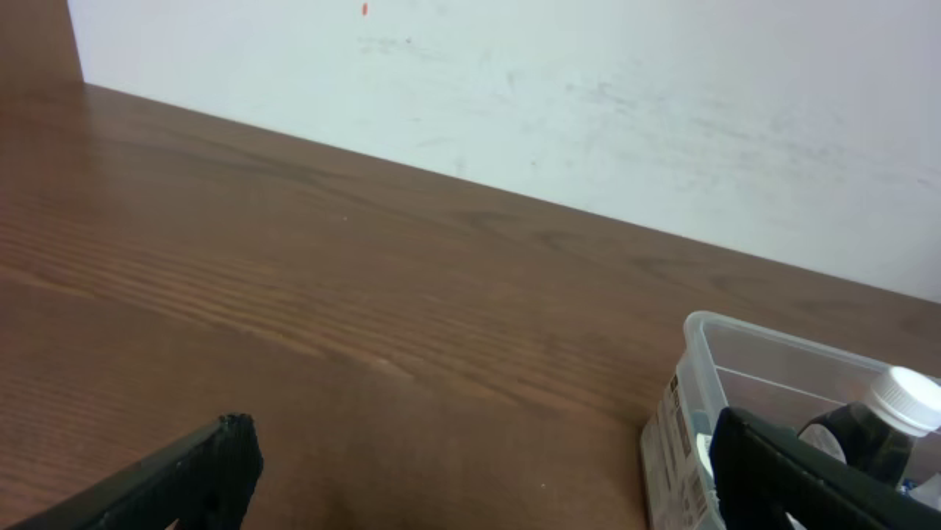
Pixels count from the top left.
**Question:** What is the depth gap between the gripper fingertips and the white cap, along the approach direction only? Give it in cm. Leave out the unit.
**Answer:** 11.2

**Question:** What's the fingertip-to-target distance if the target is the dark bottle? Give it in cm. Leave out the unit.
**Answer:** 26.1

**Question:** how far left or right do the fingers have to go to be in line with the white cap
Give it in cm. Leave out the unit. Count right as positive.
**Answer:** 21.4

